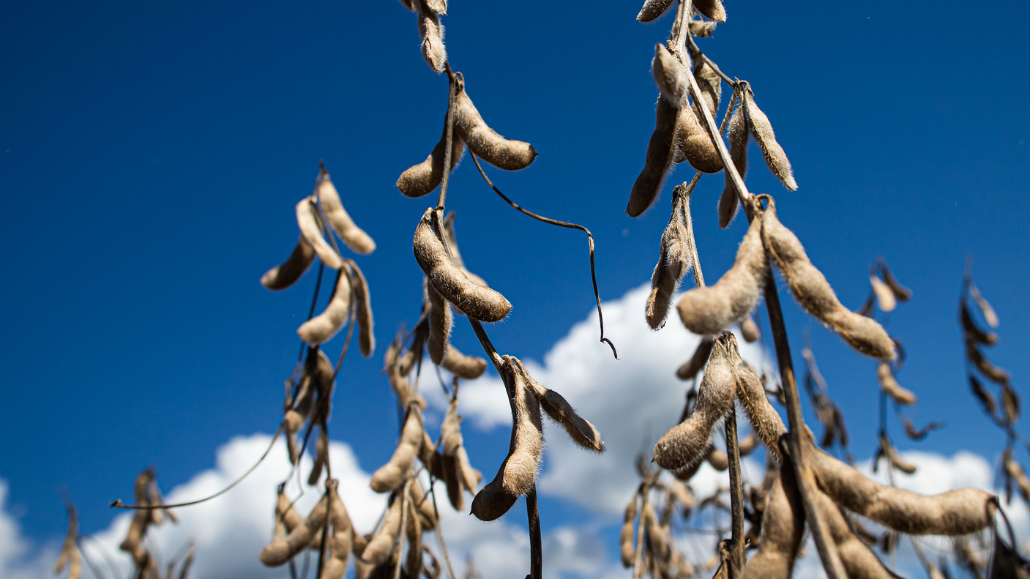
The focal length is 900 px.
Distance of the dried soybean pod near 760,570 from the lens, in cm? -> 22.2 cm
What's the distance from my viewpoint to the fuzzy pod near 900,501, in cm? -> 22.8 cm
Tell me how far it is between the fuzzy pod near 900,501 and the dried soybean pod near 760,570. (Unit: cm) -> 4.0 cm
